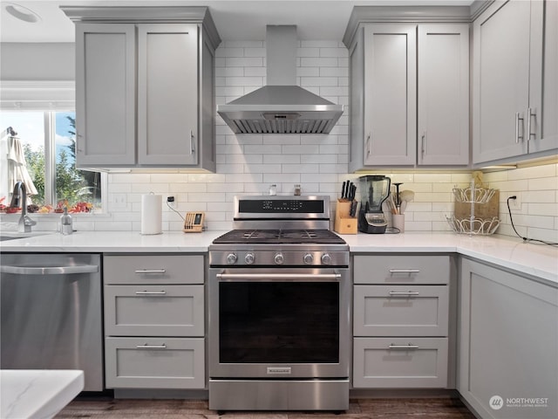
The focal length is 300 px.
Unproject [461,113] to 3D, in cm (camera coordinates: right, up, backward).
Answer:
(126, 66, -209)

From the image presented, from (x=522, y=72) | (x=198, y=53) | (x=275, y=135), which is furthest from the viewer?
(x=275, y=135)

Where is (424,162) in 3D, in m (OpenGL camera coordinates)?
(1.01, 0.33, -2.11)

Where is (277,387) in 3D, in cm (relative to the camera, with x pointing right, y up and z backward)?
(-1, -102, -175)

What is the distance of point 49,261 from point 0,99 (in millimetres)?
1815

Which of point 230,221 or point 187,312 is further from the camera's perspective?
point 230,221

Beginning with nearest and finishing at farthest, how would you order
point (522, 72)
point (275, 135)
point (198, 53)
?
point (522, 72)
point (198, 53)
point (275, 135)

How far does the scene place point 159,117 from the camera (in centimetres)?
212

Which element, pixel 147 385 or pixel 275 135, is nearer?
pixel 147 385

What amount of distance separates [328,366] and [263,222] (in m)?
1.09

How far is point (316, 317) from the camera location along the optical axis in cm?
175

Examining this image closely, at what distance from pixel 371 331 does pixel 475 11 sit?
2.18 m

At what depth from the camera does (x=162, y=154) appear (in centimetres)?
213

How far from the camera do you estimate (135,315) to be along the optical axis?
70.2 inches

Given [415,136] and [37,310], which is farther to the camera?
[415,136]

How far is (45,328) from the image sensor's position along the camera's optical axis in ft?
5.85

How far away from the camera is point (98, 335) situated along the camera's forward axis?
1.78m

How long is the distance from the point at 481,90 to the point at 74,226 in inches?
126

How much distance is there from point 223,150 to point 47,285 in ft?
4.87

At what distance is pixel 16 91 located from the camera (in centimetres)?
258

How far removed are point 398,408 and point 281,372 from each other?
2.45 feet

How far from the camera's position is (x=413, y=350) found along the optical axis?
179cm

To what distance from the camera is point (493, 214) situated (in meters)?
2.22
